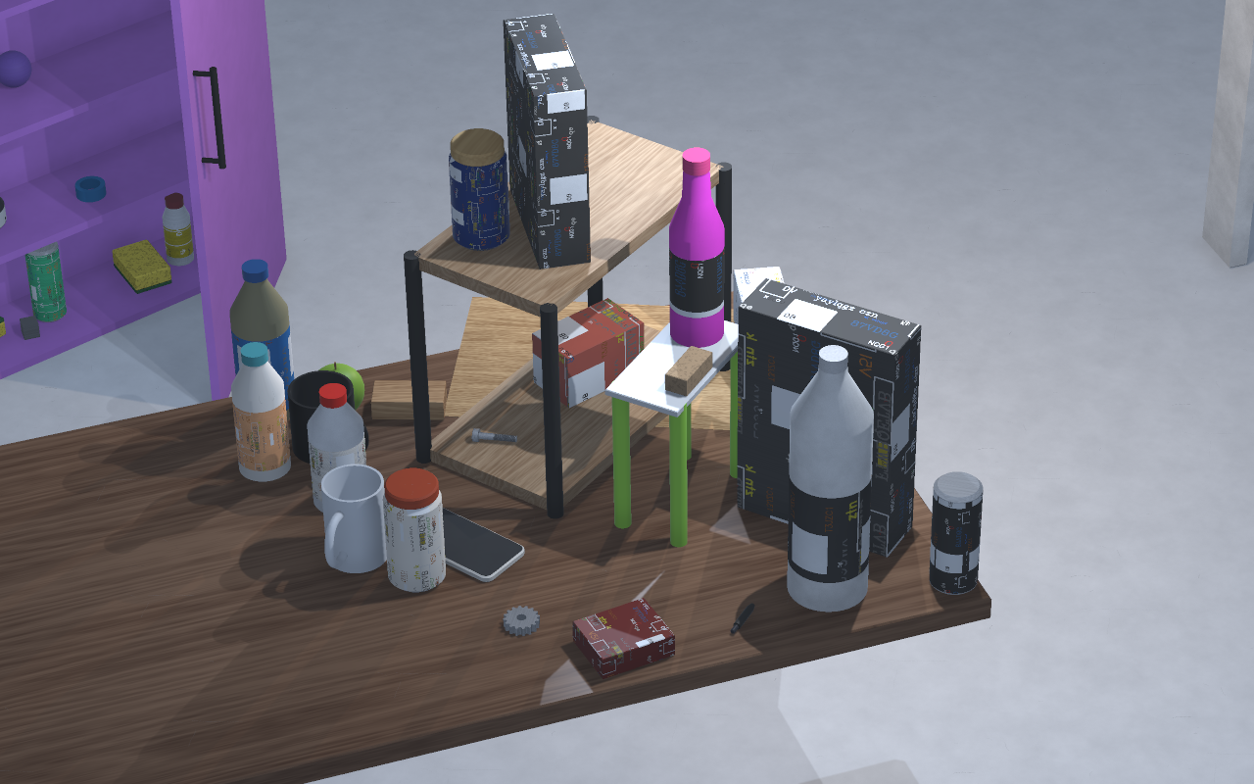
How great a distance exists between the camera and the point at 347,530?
12.337 feet

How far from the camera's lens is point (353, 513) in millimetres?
3746

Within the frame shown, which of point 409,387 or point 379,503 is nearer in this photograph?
point 379,503

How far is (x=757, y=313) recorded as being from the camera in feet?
12.174

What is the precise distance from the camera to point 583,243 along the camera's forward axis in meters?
3.763

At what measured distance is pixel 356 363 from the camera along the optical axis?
17.744ft

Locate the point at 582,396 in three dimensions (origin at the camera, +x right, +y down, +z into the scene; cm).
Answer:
(-5.2, 0.5, 401.3)

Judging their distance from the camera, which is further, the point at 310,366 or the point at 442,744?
the point at 310,366

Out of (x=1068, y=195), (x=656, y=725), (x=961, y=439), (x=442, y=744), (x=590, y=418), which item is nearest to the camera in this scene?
(x=442, y=744)

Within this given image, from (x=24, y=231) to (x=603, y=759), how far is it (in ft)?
4.429

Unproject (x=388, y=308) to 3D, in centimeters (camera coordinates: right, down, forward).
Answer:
(-38.2, -13.4, 553.0)

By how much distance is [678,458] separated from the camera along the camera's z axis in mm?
3752

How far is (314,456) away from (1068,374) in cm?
183.5

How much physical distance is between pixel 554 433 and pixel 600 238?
222 mm

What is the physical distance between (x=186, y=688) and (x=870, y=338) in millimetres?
813

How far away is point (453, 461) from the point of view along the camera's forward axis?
154.90 inches

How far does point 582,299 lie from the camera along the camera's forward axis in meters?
5.543
